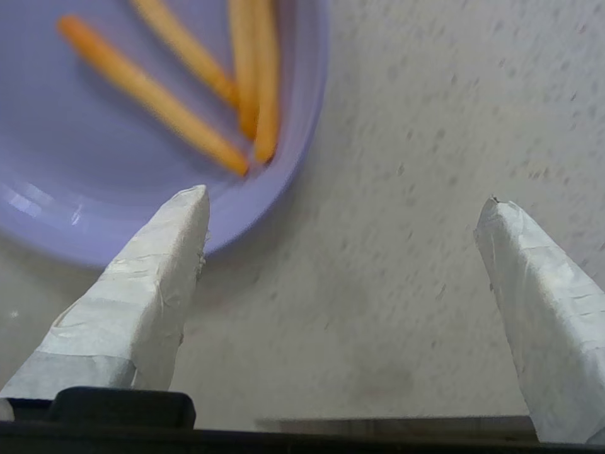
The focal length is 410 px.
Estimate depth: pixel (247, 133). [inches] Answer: 7.2in
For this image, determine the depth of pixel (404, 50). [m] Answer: 0.169m
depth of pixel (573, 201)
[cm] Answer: 18.4cm
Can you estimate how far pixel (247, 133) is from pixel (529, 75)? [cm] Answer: 12.0cm
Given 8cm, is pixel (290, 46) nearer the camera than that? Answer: nope
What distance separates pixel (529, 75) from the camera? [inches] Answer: 6.5in
